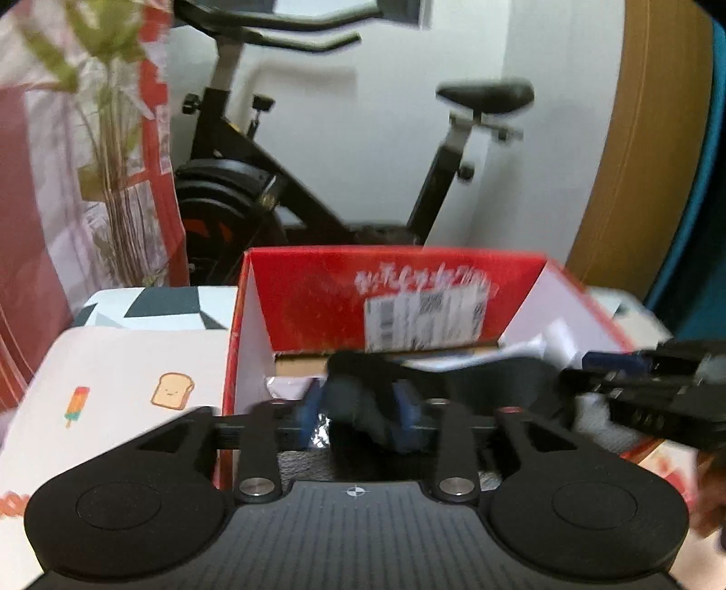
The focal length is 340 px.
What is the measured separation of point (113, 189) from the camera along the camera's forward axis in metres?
0.418

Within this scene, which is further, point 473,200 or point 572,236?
point 473,200

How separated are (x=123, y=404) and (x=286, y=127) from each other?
94.8 centimetres

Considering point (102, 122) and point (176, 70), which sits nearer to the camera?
point (102, 122)

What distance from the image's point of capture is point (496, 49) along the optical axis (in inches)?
32.23

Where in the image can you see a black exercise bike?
(272, 182)

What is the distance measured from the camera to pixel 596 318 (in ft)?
0.854

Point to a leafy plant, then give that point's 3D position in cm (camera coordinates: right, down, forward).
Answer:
[109, 136], at (-38.3, -26.1, 36.9)

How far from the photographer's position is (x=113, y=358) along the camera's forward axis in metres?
0.314

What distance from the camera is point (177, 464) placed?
0.061 meters

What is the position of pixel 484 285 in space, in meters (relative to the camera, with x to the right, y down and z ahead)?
(0.131, -0.021, 0.331)

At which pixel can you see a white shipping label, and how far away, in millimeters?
[424,320], 341 millimeters

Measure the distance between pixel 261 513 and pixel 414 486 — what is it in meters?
0.030

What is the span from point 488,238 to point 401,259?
2.992 ft

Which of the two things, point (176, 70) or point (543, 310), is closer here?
point (543, 310)

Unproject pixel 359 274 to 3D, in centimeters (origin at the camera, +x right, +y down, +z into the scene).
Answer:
(0.2, -2.8, 29.8)

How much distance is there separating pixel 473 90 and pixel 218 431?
2.781 ft

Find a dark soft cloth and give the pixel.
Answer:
[359, 400]

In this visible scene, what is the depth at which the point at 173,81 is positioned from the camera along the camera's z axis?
75.6 cm

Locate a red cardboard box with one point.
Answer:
(318, 291)

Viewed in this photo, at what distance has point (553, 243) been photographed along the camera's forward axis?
73.6cm

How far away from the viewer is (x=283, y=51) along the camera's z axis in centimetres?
80.1
